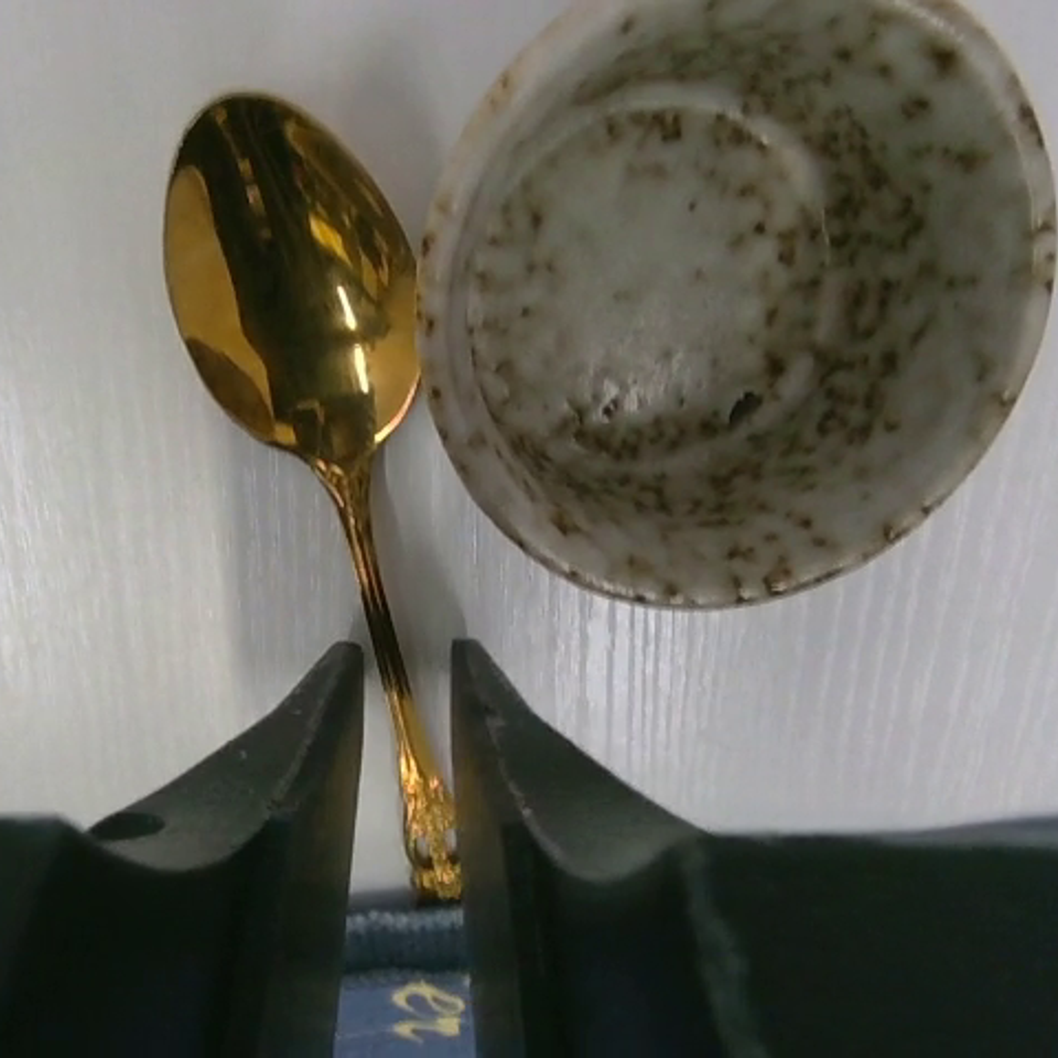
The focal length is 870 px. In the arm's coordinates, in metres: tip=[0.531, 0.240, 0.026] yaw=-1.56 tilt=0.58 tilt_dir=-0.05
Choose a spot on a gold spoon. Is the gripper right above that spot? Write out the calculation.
Gold spoon: pixel (289, 263)
Spot straight below the gripper: (403, 653)
Error right in the image ≈ -0.015 m
Error up in the image ≈ 0.063 m
Image right, in the arm's axes = (cos(yaw), sin(yaw)) = (cos(-1.56), sin(-1.56)) = (0.011, -1.000)
Image up, in the arm's axes = (-sin(yaw), cos(yaw)) = (1.000, 0.011)
Move = error right × image right + error up × image up = -0.015 × (0.011, -1.000) + 0.063 × (1.000, 0.011) = (0.063, 0.016) m
New position = tip + move = (0.531, 0.240) + (0.063, 0.016) = (0.594, 0.256) m
Distance to move = √(0.063² + 0.016²) = 0.065 m
Lined up (within 0.02 m)? 0.065 ≥ 0.02, so no
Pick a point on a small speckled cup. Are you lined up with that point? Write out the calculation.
Small speckled cup: pixel (741, 243)
Spot straight below the gripper: (403, 653)
Error right in the image ≈ 0.049 m
Error up in the image ≈ 0.067 m
Image right, in the arm's axes = (cos(yaw), sin(yaw)) = (cos(-1.56), sin(-1.56)) = (0.011, -1.000)
Image up, in the arm's axes = (-sin(yaw), cos(yaw)) = (1.000, 0.011)
Move = error right × image right + error up × image up = 0.049 × (0.011, -1.000) + 0.067 × (1.000, 0.011) = (0.068, -0.048) m
New position = tip + move = (0.531, 0.240) + (0.068, -0.048) = (0.599, 0.192) m
Distance to move = √(0.068² + (-0.048)²) = 0.083 m
Lined up (within 0.02 m)? 0.083 ≥ 0.02, so no
